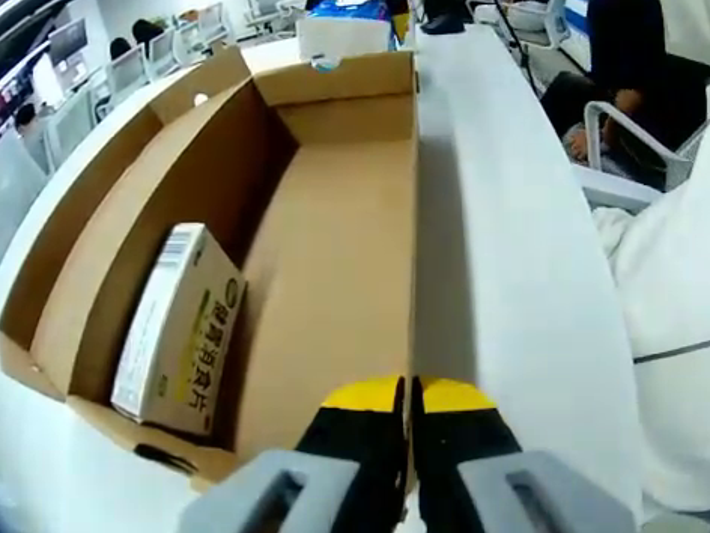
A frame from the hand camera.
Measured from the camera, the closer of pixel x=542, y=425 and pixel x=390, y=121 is pixel x=542, y=425.
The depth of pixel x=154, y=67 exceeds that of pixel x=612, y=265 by 2.10 metres.
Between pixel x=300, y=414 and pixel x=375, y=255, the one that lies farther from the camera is pixel x=375, y=255.
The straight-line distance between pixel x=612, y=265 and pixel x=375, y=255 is 0.21 metres.
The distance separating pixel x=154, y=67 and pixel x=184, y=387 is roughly 3.63 metres.
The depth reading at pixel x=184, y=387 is 0.15 metres.
